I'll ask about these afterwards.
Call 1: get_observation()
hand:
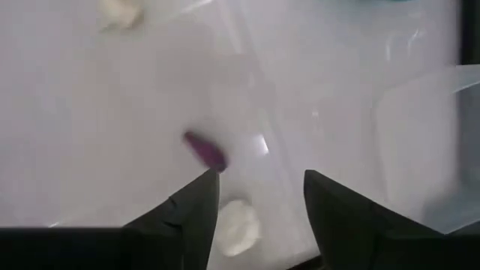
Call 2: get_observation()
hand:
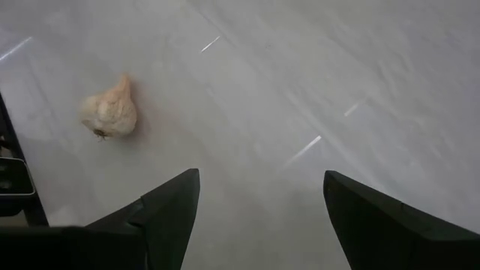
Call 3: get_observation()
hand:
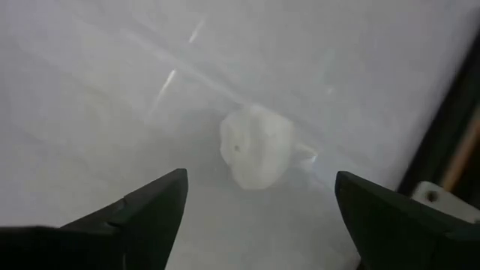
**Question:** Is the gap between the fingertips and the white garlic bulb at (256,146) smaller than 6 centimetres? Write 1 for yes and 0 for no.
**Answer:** 0

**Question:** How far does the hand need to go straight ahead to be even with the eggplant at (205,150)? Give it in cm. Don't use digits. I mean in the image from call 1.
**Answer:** fourteen centimetres

